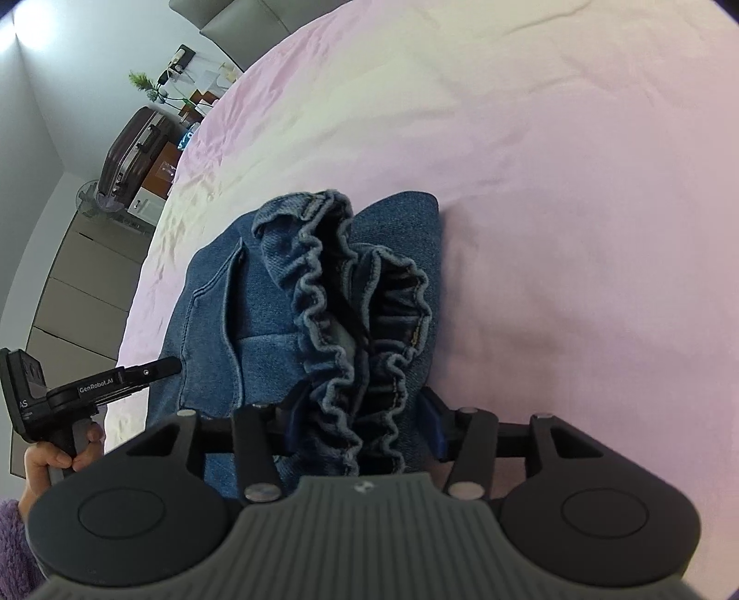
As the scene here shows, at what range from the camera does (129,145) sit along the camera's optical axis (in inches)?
48.97

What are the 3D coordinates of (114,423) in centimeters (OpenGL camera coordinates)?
(-46.4, -21.9, -48.1)

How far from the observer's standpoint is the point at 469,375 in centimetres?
15.2

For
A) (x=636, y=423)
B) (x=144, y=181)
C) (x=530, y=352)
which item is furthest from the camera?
(x=144, y=181)

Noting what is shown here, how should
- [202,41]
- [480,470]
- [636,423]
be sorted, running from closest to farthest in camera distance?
[480,470]
[636,423]
[202,41]

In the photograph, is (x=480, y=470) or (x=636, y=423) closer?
(x=480, y=470)

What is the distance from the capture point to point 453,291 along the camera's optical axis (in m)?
0.171

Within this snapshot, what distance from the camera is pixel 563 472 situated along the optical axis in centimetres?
5.5

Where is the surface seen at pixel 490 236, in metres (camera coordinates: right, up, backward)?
(0.064, 0.035, -0.166)

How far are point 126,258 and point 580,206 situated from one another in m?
2.997

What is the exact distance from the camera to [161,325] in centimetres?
46.6

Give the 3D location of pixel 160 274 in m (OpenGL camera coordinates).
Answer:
(-0.377, 0.057, -0.550)

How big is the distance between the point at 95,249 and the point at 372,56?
9.221 feet

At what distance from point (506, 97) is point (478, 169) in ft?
0.205

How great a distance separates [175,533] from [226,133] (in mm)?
665

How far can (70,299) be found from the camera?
193.5 cm

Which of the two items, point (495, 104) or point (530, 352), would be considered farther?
point (495, 104)

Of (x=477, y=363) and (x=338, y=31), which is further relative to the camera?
(x=338, y=31)

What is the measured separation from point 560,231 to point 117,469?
183mm

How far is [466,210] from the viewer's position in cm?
17.9

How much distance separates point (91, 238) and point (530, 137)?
300.2cm

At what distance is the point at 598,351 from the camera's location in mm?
116

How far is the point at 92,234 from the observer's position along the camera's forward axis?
2.057m
